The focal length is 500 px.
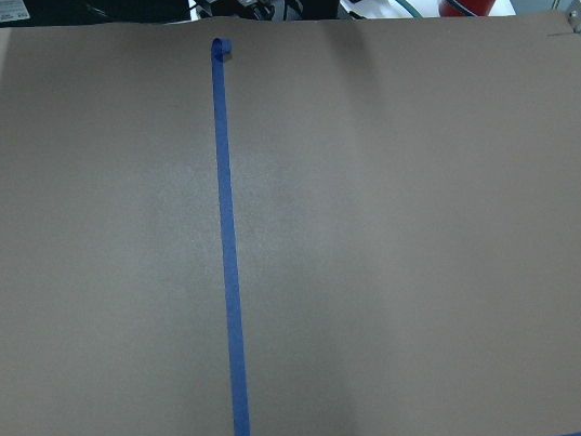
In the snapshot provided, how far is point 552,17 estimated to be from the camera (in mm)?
516

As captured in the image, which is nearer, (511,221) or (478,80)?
(511,221)

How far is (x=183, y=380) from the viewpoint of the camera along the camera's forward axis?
335mm

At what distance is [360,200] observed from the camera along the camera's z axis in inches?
15.91

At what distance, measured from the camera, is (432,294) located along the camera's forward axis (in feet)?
1.22

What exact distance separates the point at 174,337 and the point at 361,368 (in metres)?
0.13

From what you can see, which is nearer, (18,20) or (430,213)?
(430,213)

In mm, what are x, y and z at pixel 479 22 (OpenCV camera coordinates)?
(196, -203, 507)

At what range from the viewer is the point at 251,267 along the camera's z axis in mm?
373

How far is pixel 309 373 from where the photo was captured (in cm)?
34.2

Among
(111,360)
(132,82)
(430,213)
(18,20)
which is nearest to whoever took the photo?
(111,360)

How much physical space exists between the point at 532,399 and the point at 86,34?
1.568 feet

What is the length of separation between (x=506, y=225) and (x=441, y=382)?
142 millimetres

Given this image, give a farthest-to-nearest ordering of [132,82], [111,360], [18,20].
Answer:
[18,20]
[132,82]
[111,360]

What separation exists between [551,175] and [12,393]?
0.44 meters

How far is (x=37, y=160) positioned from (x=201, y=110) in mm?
135

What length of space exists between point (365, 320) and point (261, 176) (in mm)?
141

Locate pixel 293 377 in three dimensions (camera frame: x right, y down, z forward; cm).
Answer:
(0.2, 10.8, 34.0)

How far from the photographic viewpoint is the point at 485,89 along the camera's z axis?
466 millimetres

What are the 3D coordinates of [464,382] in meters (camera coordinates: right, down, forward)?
(0.121, 0.115, 0.345)

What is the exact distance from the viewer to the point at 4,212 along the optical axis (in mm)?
382

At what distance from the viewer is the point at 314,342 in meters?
0.35

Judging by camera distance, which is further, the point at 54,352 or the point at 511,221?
the point at 511,221
